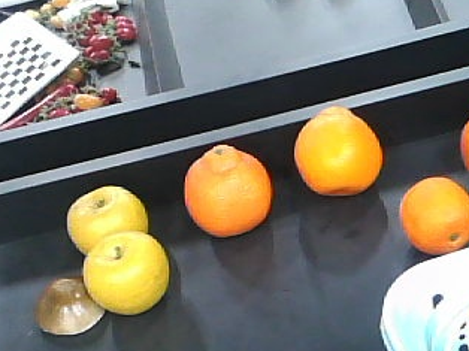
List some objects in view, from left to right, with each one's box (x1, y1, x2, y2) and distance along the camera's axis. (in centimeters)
1. red berry bunch: [64, 9, 137, 72], 111.6 cm
2. yellow apple: [67, 185, 148, 254], 75.4 cm
3. yellow apple: [82, 232, 170, 315], 69.5 cm
4. orange fruit: [184, 145, 273, 237], 74.8 cm
5. orange fruit: [294, 106, 384, 196], 75.6 cm

